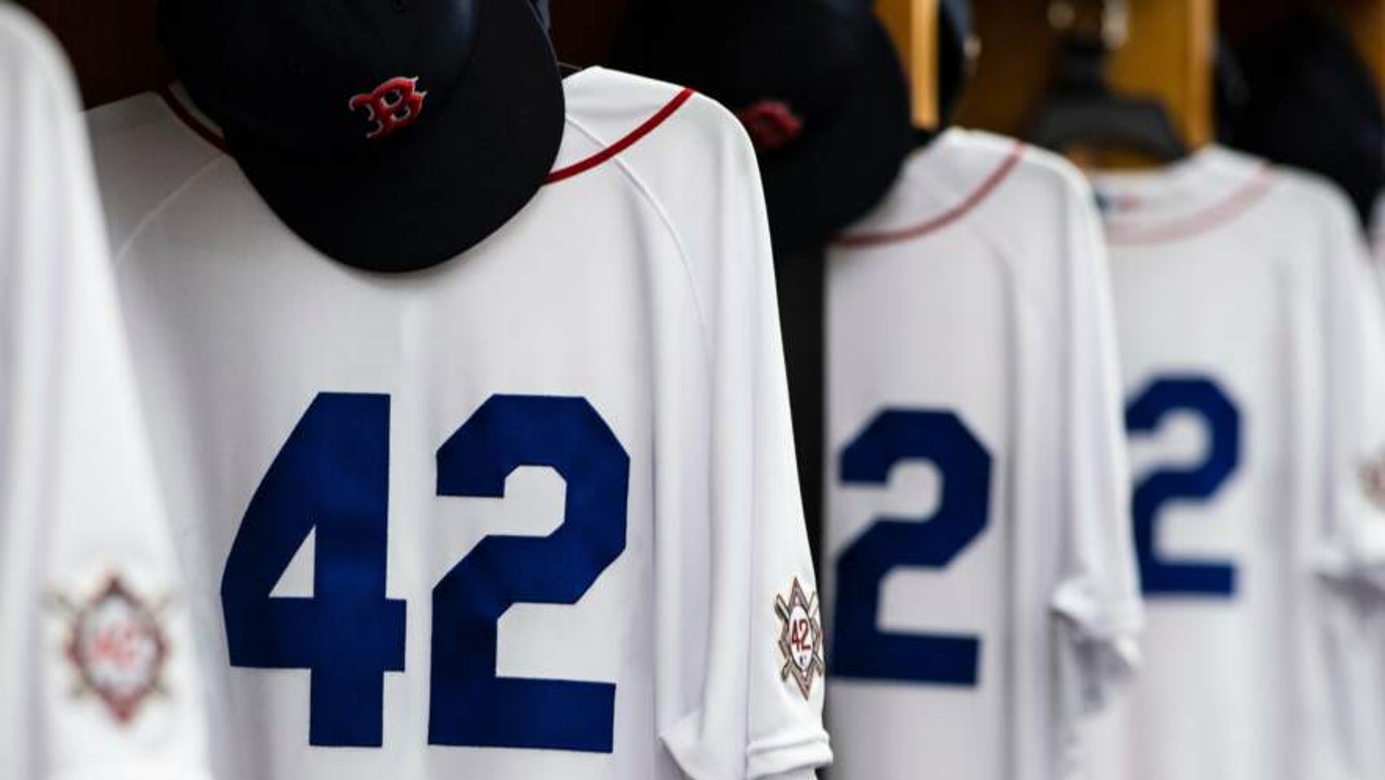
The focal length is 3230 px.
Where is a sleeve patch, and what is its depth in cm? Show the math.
Location: (116, 645)
Edge pixels: (101, 583), (134, 719)
Apparent size = sqrt((134 - 101)^2 + (719 - 583)^2) = 140 px
Physical size ≈ 6.3 cm
Depth = focal length * physical size / apparent size = 3230 * 6.3 / 140 = 145.3 cm
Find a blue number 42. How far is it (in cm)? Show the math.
Location: (461, 598)
Edge pixels: (221, 592), (623, 546)
Apparent size = sqrt((623 - 221)^2 + (592 - 546)^2) = 405 px
Physical size ≈ 22.3 cm
Depth = focal length * physical size / apparent size = 3230 * 22.3 / 405 = 177.8 cm
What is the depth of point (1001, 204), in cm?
217.8
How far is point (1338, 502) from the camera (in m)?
2.500
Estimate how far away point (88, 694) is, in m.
1.434
